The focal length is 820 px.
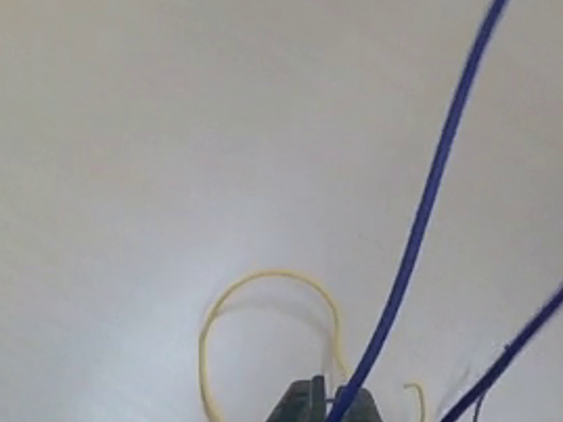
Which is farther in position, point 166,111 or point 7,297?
point 166,111

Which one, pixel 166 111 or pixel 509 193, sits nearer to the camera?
pixel 166 111

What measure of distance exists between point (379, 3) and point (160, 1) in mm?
120

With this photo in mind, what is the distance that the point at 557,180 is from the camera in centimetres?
43.7

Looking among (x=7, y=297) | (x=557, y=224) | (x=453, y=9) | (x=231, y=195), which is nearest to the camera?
(x=7, y=297)

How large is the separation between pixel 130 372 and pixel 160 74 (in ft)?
0.479

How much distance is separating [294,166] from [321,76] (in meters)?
0.057

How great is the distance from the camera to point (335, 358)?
35.5cm

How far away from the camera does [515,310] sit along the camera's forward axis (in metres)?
0.392

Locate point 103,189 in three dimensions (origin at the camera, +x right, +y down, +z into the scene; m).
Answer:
(-0.075, -0.008, 0.365)

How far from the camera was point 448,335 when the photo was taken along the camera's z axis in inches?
14.76

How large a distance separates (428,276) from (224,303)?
0.100 metres

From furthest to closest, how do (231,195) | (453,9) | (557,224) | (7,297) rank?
(453,9)
(557,224)
(231,195)
(7,297)

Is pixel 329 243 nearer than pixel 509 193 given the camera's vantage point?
Yes

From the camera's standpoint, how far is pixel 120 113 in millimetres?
384

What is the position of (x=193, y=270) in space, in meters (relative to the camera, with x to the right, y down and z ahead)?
(-0.037, 0.026, 0.358)

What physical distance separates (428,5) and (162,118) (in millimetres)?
174

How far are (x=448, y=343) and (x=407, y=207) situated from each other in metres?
0.071

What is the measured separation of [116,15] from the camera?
1.341 ft

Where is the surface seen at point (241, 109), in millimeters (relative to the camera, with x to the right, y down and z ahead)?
(-18, -47, 403)

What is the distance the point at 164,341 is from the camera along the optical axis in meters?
0.340

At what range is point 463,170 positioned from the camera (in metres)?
0.422

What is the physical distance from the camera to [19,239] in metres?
0.345
